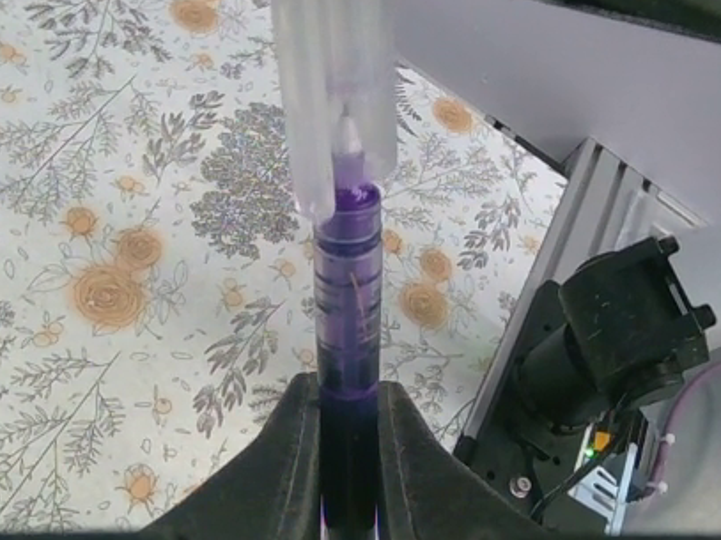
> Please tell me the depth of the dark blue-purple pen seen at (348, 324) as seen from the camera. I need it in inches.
That's 4.3 in.
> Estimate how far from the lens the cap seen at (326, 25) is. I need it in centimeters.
It's 8.5 cm away.
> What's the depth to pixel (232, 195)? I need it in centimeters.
Pixel (232, 195) sits about 54.1 cm away.
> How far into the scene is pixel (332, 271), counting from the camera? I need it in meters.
0.105 m from the camera.
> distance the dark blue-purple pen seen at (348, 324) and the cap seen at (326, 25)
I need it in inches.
I get 1.7 in.
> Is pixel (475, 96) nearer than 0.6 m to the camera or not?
No
